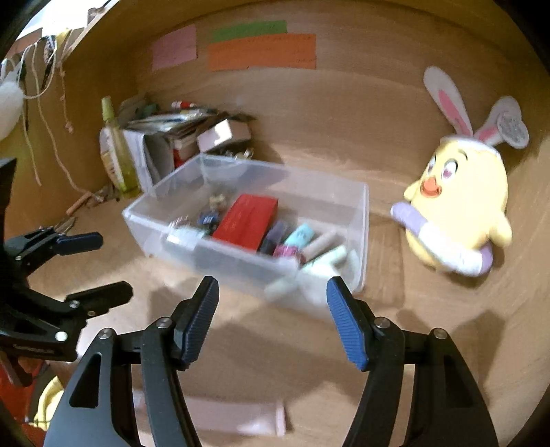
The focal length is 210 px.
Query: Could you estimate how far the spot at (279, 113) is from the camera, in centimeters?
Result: It's 33.7 centimeters away.
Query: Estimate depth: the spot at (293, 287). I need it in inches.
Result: Approximately 6.8 inches.
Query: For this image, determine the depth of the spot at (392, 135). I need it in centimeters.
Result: It's roughly 27.5 centimeters from the lens.
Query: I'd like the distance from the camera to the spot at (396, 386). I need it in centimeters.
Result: The spot at (396, 386) sits about 4.1 centimeters away.
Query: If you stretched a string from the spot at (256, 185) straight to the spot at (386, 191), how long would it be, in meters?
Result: They're about 0.230 meters apart.
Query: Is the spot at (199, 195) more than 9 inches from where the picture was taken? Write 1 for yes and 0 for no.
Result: 1
